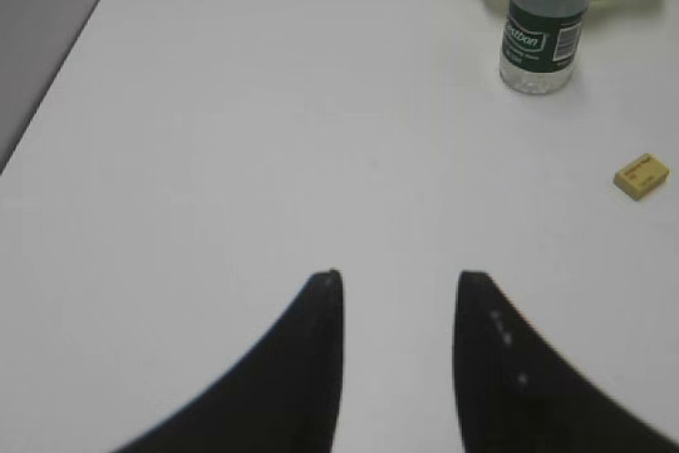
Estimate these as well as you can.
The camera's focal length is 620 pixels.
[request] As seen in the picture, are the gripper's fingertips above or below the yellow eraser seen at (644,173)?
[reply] below
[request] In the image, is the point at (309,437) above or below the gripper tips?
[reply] below
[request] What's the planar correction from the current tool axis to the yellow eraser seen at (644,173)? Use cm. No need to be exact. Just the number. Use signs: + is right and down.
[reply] [+18, +10]
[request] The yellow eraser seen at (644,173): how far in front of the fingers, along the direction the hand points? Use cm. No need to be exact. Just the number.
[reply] 30
